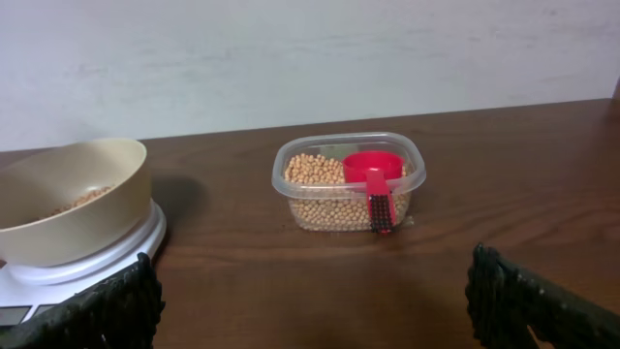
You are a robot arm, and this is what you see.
Measured left/right from the fingertips, the tub at (349, 184) sits 39 mm right.
From the end effector fingertips to the bowl at (73, 198) it is 403 mm.
Projected onto the approach axis, the distance from the fingertips to the tub at (349, 184) comes to 196 mm.
